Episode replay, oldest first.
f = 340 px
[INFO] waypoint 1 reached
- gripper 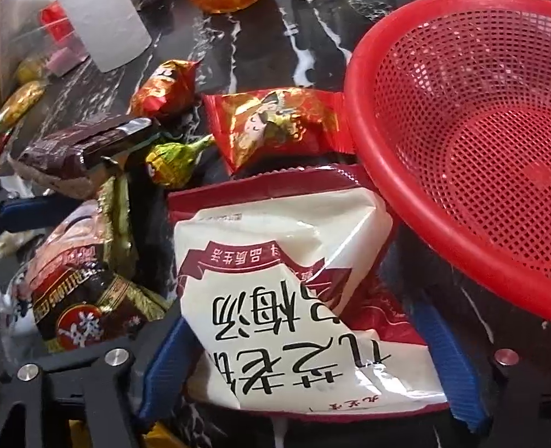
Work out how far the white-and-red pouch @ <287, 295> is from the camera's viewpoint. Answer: 90 mm
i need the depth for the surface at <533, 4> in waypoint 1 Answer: 113 mm
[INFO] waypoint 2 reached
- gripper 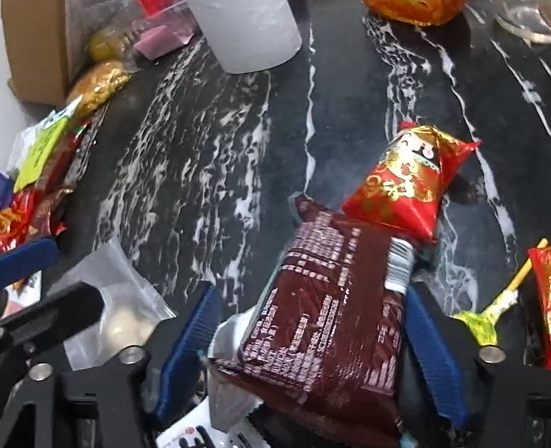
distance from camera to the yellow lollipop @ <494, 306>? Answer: 113 mm
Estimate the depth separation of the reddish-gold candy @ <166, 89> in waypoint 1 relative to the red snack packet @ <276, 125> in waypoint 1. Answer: 45 mm
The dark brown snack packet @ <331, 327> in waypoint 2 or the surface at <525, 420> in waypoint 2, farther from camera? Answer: the dark brown snack packet @ <331, 327> in waypoint 2
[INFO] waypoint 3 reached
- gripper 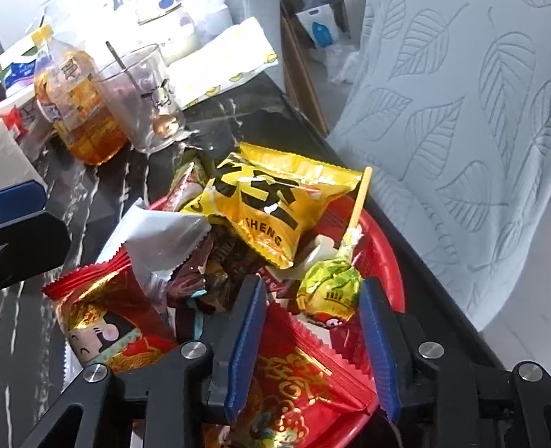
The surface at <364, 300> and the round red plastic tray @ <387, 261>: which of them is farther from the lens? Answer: the round red plastic tray @ <387, 261>
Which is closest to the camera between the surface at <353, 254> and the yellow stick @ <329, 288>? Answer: the yellow stick @ <329, 288>
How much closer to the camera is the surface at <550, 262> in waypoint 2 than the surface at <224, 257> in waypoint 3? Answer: 49 mm
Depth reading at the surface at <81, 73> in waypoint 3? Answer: 325 mm
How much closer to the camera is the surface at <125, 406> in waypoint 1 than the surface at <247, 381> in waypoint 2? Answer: 24 mm
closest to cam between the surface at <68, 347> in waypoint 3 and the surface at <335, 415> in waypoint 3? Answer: the surface at <335, 415> in waypoint 3
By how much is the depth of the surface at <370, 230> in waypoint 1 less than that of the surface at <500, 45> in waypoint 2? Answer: 88 mm
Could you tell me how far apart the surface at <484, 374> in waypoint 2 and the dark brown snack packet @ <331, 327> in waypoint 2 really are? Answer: 47 mm
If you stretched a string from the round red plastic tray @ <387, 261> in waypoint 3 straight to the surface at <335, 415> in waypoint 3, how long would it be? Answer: 71 mm
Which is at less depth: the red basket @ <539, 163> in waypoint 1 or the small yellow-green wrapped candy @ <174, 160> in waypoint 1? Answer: the red basket
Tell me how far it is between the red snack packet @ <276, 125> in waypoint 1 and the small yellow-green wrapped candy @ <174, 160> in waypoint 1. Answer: 57 mm
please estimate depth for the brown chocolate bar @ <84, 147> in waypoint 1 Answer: 148 mm
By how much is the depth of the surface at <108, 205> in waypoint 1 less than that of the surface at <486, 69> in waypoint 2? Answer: 44 mm
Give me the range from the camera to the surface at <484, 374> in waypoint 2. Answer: 64 mm
